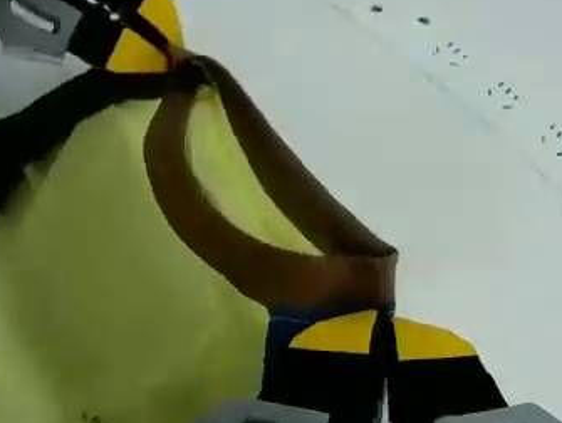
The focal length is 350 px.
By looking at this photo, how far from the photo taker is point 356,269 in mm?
124

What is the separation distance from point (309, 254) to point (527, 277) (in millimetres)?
96

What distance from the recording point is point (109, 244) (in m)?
0.130

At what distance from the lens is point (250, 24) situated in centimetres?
19.7

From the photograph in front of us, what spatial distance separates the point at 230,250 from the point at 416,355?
7.5cm

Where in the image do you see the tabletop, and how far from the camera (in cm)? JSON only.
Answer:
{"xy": [524, 289], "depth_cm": 12.5}

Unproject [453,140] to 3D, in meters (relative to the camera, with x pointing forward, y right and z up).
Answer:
(0.159, 0.085, 0.034)

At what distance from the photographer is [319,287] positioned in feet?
0.399

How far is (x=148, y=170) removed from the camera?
146mm

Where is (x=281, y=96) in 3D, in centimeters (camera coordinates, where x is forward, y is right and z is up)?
(17.0, -0.1, 5.6)

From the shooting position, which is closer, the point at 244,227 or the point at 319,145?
the point at 244,227

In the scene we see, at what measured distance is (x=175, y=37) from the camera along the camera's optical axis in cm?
16.1

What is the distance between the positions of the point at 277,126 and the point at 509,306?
13.1 centimetres

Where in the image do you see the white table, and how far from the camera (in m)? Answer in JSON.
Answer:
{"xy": [524, 237], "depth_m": 0.135}

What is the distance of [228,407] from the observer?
0.223 feet

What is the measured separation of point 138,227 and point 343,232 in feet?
0.264

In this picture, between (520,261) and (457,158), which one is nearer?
(520,261)

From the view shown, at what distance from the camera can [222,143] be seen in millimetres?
152
